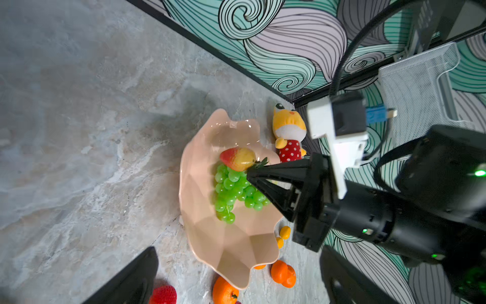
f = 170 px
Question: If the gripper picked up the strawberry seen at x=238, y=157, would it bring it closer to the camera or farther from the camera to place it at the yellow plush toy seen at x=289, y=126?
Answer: farther

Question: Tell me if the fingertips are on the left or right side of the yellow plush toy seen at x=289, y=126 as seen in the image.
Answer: left

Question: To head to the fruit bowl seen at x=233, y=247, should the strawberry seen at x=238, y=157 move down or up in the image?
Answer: down

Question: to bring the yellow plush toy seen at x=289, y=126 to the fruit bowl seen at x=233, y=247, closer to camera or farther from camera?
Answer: closer

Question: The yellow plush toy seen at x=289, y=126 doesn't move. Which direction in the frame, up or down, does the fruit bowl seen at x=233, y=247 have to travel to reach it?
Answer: up

